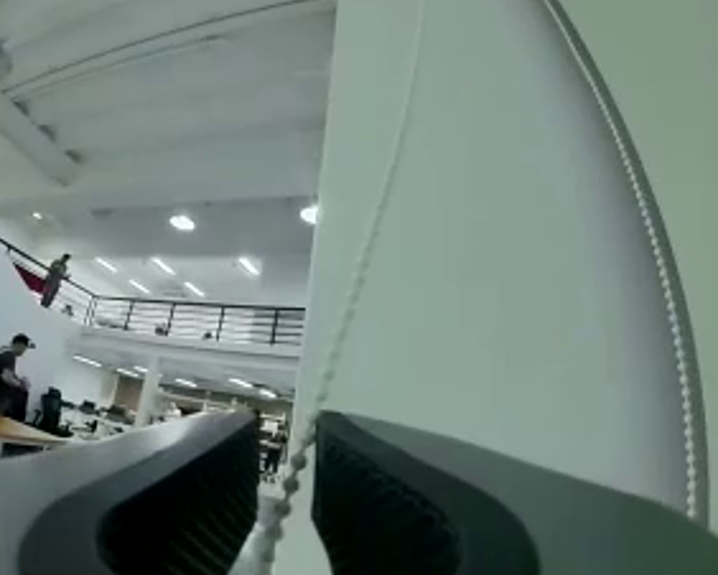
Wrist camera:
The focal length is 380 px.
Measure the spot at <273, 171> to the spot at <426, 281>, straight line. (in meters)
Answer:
The real-world distance between the spot at <273, 171> and the spot at <426, 281> is approximately 1.540 m.
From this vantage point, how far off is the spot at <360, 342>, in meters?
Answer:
From where the picture was taken, the spot at <360, 342> is about 0.217 m away.
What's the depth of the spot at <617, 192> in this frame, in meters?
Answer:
Relative to the camera, the spot at <617, 192> sits at a depth of 0.217 m.
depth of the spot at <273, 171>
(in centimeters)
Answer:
The distance from the camera to the spot at <273, 171> is 161.7 cm.
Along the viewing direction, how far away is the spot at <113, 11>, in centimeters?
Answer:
In this image, the depth of the spot at <113, 11> is roughly 99.6 cm.
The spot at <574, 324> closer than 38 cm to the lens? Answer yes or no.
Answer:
Yes.
